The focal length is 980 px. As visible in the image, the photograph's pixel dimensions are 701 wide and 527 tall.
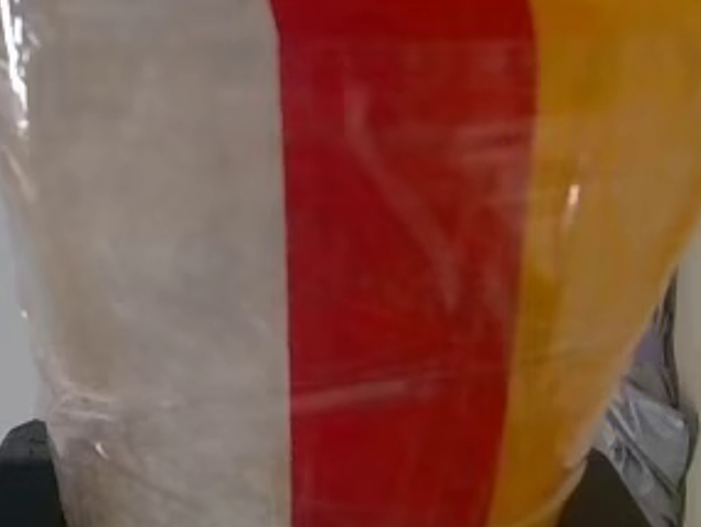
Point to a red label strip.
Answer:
[384, 343]

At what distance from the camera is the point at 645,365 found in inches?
19.88

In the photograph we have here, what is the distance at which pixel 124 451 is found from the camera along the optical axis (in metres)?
0.064

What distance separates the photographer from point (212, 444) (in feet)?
0.207

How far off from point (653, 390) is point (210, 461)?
18.27 inches

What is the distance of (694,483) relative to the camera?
492 mm

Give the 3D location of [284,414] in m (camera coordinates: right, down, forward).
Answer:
(-0.004, 0.010, 0.062)

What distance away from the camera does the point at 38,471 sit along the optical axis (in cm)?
7.1

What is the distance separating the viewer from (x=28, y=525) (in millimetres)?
65

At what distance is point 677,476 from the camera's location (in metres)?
0.491

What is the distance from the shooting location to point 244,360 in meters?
0.062

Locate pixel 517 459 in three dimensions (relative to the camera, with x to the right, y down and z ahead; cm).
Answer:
(1.1, 1.3, 6.5)
